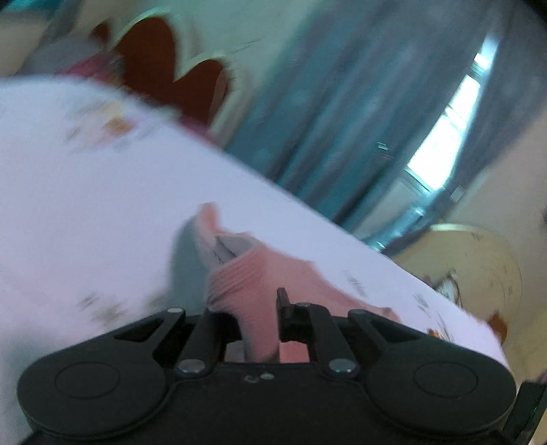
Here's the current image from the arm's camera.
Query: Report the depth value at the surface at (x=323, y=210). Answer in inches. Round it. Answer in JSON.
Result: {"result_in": 54}
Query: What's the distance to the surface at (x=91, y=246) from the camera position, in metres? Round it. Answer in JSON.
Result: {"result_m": 0.19}
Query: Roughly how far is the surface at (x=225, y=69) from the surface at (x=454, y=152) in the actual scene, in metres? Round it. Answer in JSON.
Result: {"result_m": 1.34}
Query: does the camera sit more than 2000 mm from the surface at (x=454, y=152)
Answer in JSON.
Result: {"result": false}
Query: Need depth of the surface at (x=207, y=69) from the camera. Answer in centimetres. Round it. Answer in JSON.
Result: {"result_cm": 118}
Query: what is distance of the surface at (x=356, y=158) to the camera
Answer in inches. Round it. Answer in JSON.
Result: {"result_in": 48}
